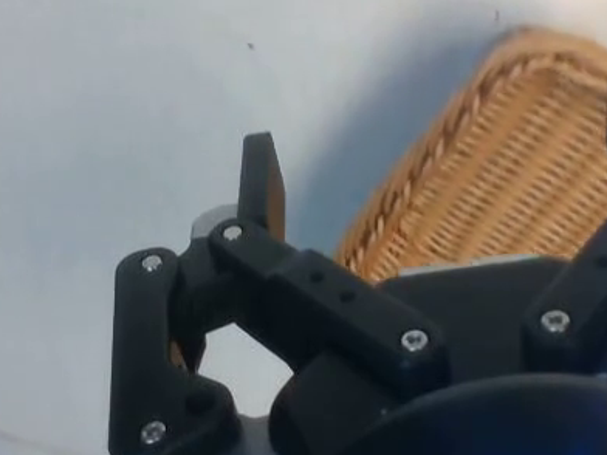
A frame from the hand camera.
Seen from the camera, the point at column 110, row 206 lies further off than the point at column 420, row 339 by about 374 mm.
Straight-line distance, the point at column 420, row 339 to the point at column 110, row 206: 394 mm.
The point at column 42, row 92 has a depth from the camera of 467 mm.
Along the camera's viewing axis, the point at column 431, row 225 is 492 mm out.
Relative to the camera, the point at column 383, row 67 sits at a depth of 449 mm.
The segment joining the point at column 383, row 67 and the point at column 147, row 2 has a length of 112 mm.
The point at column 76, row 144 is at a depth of 486 mm.
